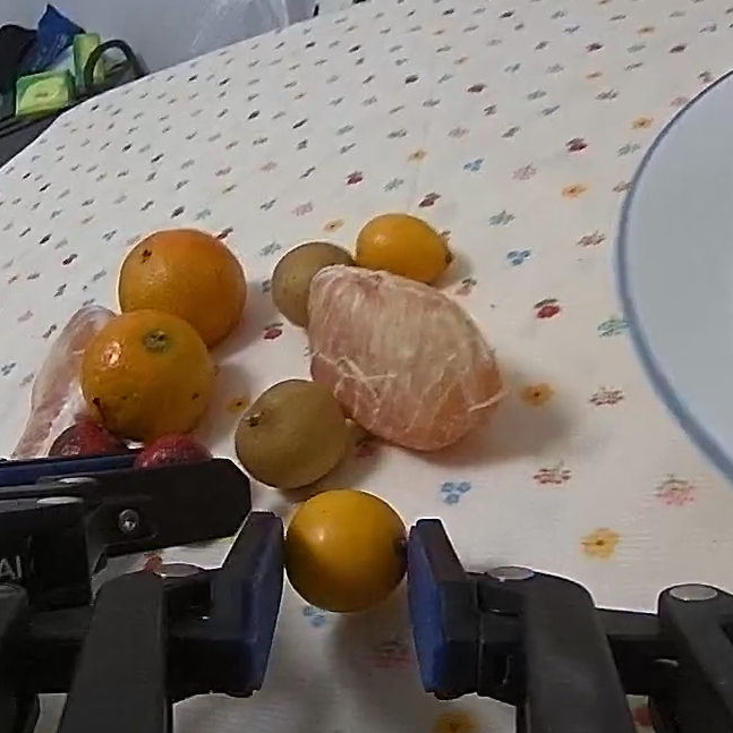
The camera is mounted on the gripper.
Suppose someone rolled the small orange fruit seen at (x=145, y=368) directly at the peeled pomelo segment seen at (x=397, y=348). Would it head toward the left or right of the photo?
right
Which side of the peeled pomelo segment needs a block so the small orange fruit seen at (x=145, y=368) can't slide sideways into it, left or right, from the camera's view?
left
